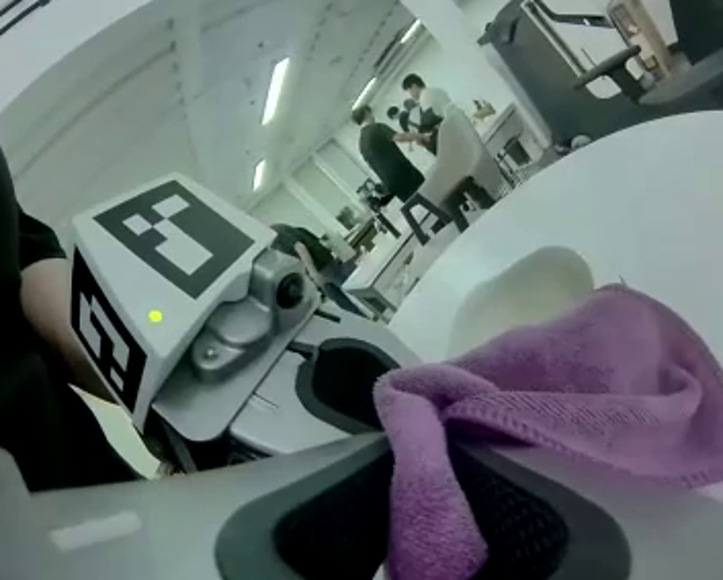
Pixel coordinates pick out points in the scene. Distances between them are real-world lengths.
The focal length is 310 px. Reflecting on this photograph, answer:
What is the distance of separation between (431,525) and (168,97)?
11.758ft

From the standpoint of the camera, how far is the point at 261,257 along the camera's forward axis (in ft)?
0.499

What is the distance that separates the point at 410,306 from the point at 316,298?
0.841 ft

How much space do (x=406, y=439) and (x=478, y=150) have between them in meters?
1.033

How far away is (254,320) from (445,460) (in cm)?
10.2

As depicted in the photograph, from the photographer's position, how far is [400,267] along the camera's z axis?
66.49 inches

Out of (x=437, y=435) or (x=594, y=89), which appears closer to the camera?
(x=437, y=435)

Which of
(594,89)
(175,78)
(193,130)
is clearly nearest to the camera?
(594,89)

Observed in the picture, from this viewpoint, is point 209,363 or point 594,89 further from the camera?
point 594,89

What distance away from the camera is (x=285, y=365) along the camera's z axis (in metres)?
0.146

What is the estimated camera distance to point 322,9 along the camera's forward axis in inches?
120.08

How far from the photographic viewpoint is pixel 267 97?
3.491 meters

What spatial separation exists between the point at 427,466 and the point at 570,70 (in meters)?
2.322

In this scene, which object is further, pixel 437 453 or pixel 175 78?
pixel 175 78

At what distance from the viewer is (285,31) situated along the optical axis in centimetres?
300.5

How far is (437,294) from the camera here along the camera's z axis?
0.381m

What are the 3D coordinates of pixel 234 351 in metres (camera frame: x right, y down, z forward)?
(-0.054, 0.026, 0.131)

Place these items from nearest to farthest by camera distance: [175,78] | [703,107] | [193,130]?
1. [703,107]
2. [175,78]
3. [193,130]

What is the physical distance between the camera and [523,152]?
97.50 inches

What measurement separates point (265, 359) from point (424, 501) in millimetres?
94

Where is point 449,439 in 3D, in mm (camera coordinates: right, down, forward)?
(24, 43, 81)

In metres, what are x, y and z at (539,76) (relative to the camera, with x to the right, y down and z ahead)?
(1.101, -1.425, 1.561)

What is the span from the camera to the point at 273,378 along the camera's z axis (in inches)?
5.48
